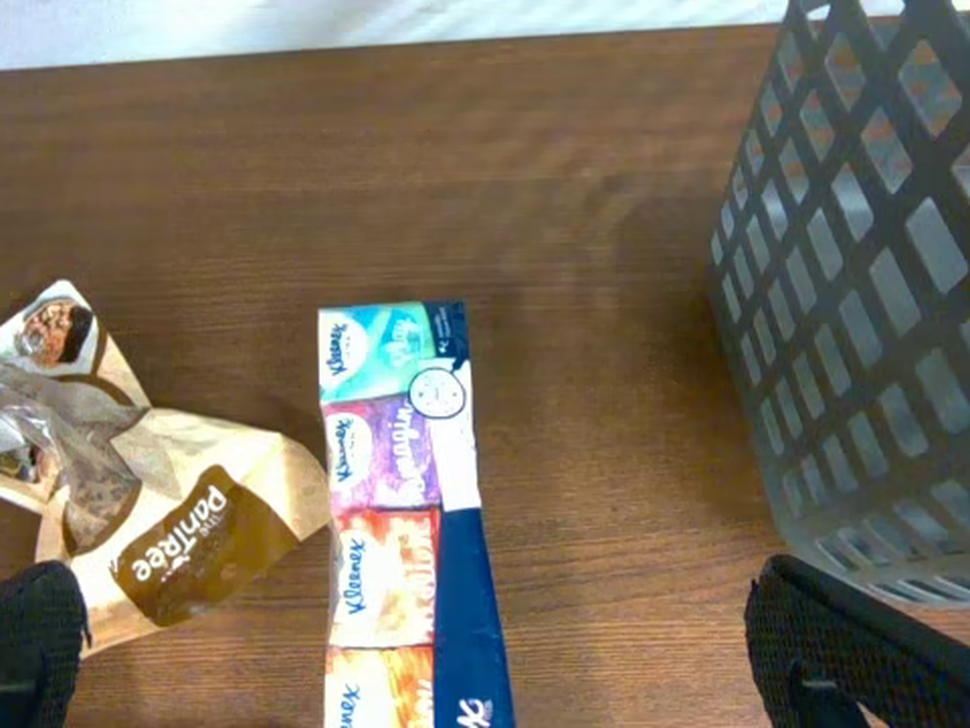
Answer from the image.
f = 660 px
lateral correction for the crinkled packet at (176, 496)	Left
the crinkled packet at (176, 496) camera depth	299 mm
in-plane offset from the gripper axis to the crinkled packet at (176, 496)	116 mm to the left and 113 mm down
